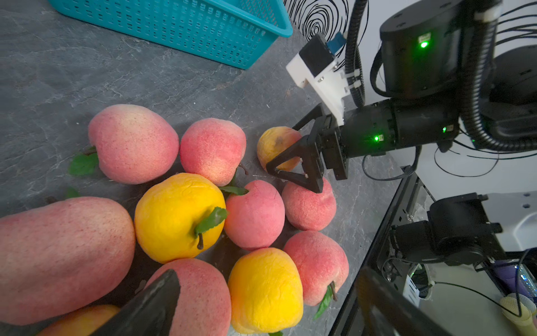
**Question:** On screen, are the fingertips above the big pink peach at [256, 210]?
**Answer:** no

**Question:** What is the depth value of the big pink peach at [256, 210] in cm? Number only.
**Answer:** 19.3

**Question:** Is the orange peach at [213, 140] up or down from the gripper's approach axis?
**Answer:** up

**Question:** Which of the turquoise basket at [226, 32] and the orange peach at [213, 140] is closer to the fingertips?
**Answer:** orange peach

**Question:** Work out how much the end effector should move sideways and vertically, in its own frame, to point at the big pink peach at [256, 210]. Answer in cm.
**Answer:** 1.1 to the left, 3.4 down

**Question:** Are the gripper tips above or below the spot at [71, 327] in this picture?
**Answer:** above

